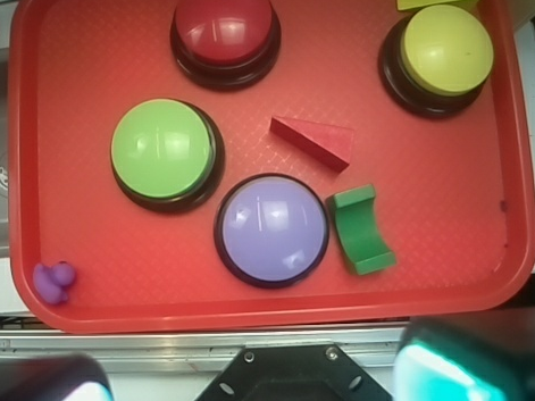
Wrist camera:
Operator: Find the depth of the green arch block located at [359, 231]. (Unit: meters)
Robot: 0.28 m.
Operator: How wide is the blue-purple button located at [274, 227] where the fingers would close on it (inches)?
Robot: 3 in.
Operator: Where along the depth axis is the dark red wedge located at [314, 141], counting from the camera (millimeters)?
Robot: 273 mm.
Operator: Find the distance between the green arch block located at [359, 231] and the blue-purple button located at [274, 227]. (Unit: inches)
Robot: 3 in.
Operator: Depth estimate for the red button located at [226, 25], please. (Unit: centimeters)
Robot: 27 cm.
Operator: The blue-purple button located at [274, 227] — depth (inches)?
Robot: 10 in.
